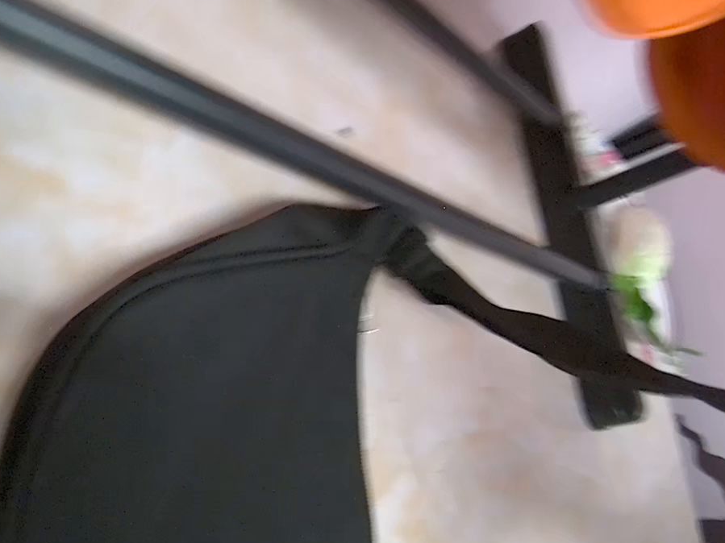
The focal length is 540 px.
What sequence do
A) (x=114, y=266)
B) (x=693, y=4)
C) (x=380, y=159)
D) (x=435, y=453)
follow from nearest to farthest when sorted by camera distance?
(x=114, y=266), (x=693, y=4), (x=435, y=453), (x=380, y=159)

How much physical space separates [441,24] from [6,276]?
391 millimetres

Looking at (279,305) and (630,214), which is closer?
(279,305)

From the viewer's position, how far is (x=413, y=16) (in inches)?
17.21

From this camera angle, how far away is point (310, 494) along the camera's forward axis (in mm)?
224

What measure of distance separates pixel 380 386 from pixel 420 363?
0.04 metres

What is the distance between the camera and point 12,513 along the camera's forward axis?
135mm

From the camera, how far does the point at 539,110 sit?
1.888 ft

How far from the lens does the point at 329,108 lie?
33.3 centimetres

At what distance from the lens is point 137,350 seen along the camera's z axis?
6.97 inches

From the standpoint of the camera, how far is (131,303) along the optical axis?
180 mm

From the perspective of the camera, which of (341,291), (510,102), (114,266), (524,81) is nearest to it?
(114,266)

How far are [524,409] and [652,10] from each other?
0.841 ft

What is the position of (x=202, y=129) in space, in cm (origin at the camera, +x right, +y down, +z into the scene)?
(-7.1, -5.8, 23.3)

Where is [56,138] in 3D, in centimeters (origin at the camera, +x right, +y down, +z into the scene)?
(-11.4, -4.7, 18.6)

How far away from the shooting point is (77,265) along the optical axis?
0.18 m

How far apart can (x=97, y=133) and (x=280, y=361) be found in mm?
115

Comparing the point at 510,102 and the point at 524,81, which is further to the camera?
the point at 524,81

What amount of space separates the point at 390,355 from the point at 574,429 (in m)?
0.23

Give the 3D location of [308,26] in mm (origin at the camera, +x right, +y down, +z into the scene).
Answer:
(-36, -141, 343)

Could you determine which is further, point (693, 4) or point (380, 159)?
point (380, 159)

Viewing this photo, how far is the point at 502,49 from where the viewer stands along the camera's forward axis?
0.61 meters
